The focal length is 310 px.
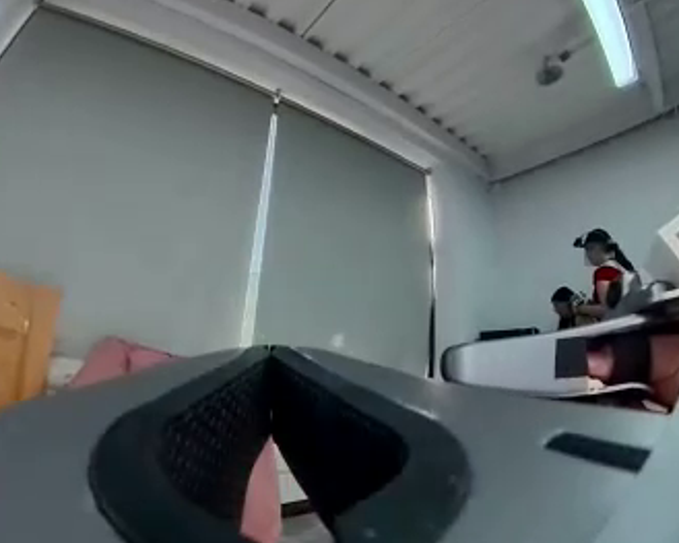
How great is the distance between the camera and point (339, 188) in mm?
2253

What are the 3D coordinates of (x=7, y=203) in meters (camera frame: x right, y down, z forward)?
(-1.473, -0.225, 0.890)

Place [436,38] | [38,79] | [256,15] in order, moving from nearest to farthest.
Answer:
[38,79], [256,15], [436,38]

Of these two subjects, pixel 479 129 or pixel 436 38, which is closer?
pixel 436 38

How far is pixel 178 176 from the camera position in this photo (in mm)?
1461

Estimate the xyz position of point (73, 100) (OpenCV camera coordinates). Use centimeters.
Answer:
(-136.8, -84.6, 107.3)

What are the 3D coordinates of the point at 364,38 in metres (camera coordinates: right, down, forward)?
(0.249, -1.628, 1.848)

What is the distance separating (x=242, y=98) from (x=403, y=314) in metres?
2.036

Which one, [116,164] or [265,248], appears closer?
[116,164]

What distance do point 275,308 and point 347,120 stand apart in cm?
155.1

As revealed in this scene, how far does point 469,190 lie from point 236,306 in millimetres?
2715

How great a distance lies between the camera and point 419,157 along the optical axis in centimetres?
288.2

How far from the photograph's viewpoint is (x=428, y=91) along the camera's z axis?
7.927 feet

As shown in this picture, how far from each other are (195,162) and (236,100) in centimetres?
58.1

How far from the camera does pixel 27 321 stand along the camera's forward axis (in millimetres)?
795

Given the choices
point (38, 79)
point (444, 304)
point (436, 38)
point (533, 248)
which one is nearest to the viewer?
point (38, 79)

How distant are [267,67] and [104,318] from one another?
5.929 ft

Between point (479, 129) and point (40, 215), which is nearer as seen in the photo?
point (40, 215)

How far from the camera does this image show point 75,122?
1.089 m

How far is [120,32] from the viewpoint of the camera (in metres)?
1.217

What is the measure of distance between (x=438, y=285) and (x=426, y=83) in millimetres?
1759

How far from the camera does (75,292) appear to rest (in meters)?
1.102

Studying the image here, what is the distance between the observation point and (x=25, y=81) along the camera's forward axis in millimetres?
889
